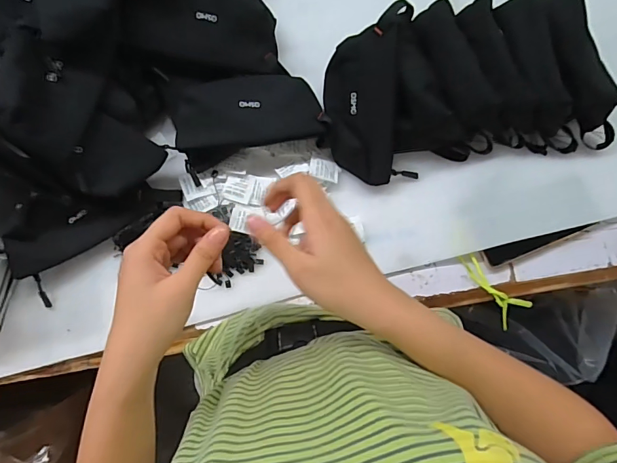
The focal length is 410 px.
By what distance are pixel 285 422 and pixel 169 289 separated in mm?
120

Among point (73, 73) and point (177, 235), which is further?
point (73, 73)

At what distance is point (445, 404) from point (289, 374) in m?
0.12

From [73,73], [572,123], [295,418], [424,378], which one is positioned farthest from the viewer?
[572,123]

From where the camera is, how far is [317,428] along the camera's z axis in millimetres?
252

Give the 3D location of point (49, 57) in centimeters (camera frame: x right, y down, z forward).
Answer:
(-29.3, -19.7, 45.6)

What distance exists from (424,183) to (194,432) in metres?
0.42

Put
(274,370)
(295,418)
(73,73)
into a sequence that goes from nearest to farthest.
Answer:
(295,418) < (274,370) < (73,73)

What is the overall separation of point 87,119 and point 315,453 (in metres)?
0.44

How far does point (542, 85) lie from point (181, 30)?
0.45 metres

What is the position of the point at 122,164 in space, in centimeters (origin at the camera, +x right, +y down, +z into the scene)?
(-22.9, -8.3, 49.9)

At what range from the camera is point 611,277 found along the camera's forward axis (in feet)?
1.81

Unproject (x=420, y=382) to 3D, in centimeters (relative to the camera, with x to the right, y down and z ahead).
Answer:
(8.0, 10.6, 29.1)

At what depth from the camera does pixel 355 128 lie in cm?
52.5

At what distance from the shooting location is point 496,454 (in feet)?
0.68

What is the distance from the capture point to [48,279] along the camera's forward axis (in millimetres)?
531

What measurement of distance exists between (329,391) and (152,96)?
1.449 feet

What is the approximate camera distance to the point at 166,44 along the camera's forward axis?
0.52m

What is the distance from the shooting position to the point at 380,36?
0.48 m

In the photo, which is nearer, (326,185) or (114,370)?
(114,370)

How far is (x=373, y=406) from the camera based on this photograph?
0.26 metres

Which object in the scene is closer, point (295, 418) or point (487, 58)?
point (295, 418)

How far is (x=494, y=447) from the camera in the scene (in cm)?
21.2
